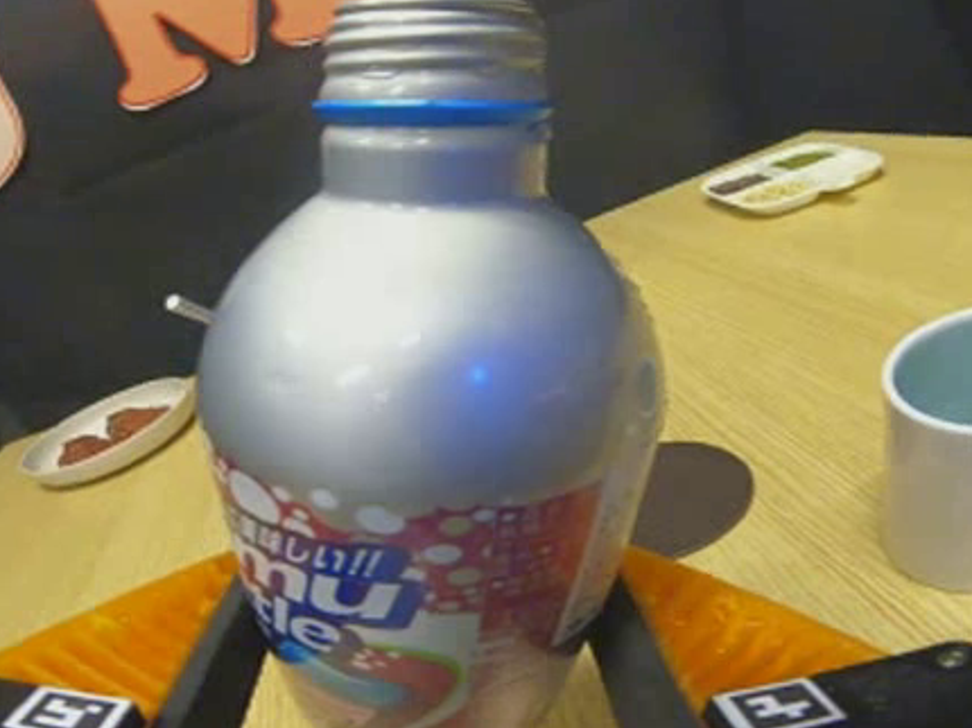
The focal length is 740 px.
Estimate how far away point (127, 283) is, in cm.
79.4
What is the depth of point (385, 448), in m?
0.083
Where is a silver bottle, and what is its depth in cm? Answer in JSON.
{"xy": [430, 394], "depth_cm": 8.2}
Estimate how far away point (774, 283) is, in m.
0.417
